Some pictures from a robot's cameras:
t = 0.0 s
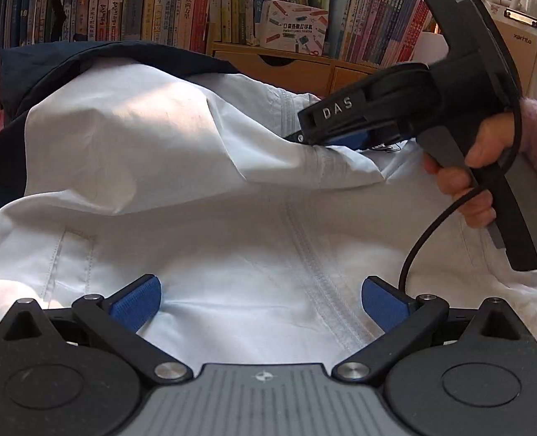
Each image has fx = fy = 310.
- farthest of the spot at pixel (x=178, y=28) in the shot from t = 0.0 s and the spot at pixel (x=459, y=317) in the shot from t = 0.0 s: the spot at pixel (x=178, y=28) in the shot from t = 0.0 s
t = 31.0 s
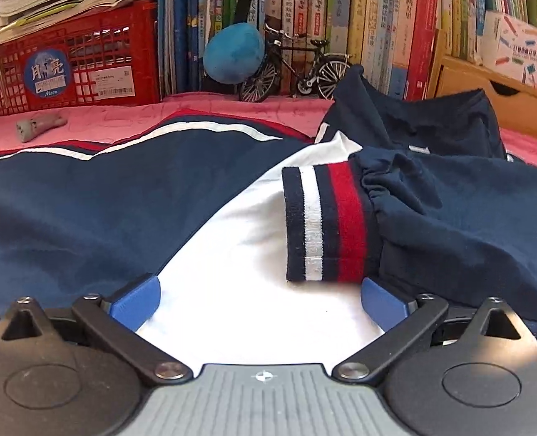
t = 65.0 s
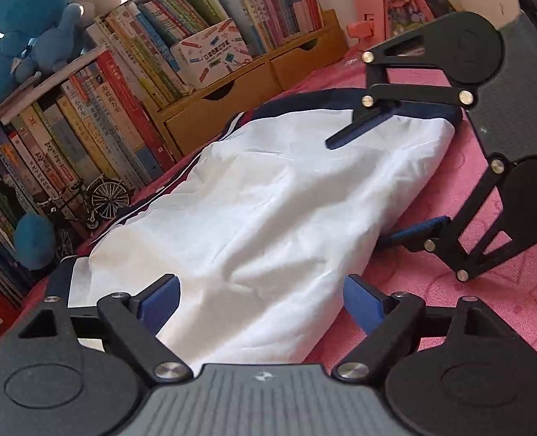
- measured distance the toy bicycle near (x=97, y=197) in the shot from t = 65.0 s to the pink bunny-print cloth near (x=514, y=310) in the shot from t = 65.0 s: 50.5 cm
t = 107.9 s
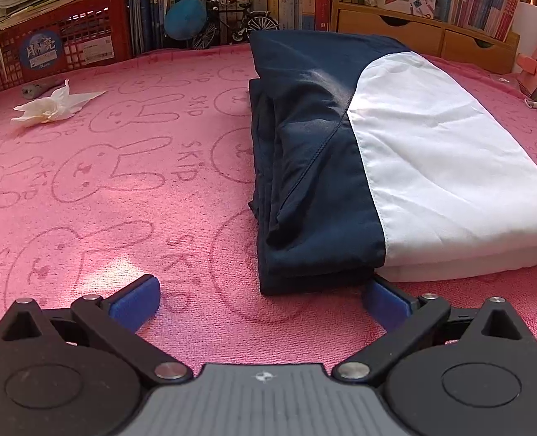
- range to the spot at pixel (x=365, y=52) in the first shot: 59.6 cm
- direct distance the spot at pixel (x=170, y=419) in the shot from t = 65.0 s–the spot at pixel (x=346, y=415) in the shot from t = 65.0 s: 3.3 cm
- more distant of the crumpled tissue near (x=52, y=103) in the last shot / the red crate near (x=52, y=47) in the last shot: the red crate
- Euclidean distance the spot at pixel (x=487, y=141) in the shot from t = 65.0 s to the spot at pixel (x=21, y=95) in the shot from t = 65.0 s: 53.5 cm
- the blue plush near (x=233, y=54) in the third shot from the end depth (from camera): 30.7 cm
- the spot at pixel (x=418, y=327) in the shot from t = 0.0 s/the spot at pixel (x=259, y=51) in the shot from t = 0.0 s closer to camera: the spot at pixel (x=418, y=327) in the shot from t = 0.0 s
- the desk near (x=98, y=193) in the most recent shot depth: 20.6 cm
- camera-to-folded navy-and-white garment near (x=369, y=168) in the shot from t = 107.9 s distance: 15.9 cm
